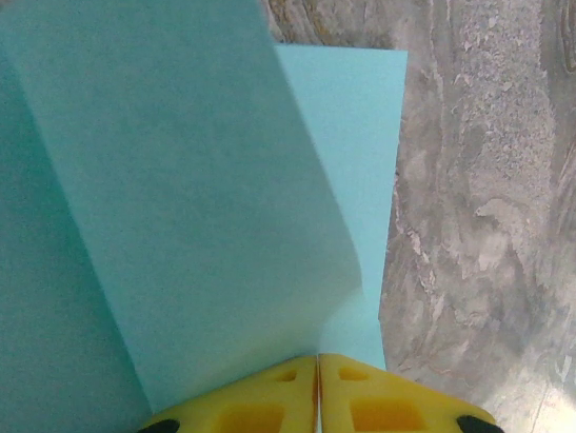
1. The point at <505, 257> vs the paper at <178, 199>, which is nearer the lens? Use a full sentence.
Between the point at <505, 257> and the paper at <178, 199>, the one more in the foreground is the paper at <178, 199>.
2. What's the z-distance of the table at <493, 199> from the camera (cm)? Use a full sentence.
The z-distance from the camera to the table at <493, 199> is 13.7cm.
3. Find the depth of the point at <222, 118>. In cm, please. Use a full sentence.
The point at <222, 118> is at a depth of 6.1cm.
4. Let me know whether the point at <479, 302> is farther from the camera than 30cm. Write 1 for yes and 0 for no.
0
5. Checking: how far is the paper at <178, 199> from the table at <493, 199> (cm)? Use a full sentence.
The table at <493, 199> lies at a distance from the paper at <178, 199> of about 11.6cm.
6. does the point at <170, 348> sit closer to the lens than the point at <544, 205> does
Write 1 for yes and 0 for no.
1
7. depth of the point at <507, 198>
In cm, please. Use a full sentence.
From the lens, the point at <507, 198> is about 14.5cm away.
8. need distance the point at <505, 257> to the point at <170, 348>
In cm, please. Use a full sentence.
The point at <505, 257> and the point at <170, 348> are 14.0cm apart.
